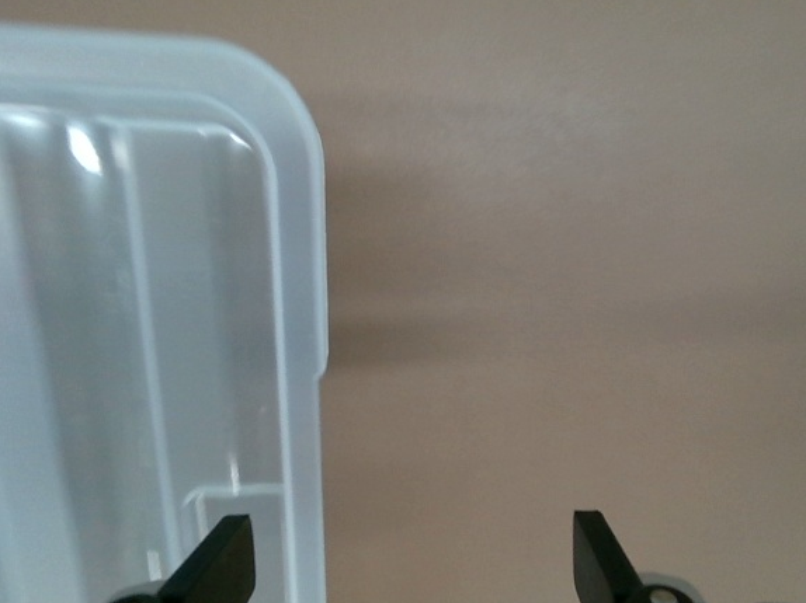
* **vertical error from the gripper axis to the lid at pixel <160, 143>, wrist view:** 144 millimetres up
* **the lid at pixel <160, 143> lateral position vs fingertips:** 149 millimetres to the left
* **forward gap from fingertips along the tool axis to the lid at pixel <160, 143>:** 155 millimetres
